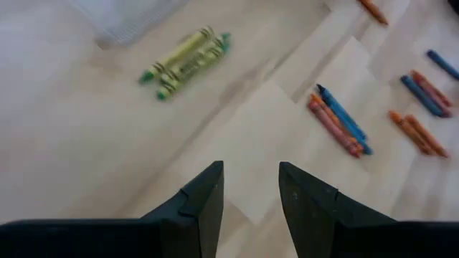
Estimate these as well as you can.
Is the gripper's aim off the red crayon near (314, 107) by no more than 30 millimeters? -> No.
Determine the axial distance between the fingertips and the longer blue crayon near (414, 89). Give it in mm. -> 247 millimeters.
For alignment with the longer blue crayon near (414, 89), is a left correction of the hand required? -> No.
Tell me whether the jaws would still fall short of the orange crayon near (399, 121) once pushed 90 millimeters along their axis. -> Yes.
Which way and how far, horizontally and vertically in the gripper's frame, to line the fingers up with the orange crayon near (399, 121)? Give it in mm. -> Right by 219 millimeters, then down by 40 millimeters.
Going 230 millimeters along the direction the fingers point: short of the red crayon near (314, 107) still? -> No.
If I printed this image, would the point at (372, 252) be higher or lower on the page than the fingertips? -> Lower.
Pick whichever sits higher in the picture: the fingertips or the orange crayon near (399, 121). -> The orange crayon near (399, 121).
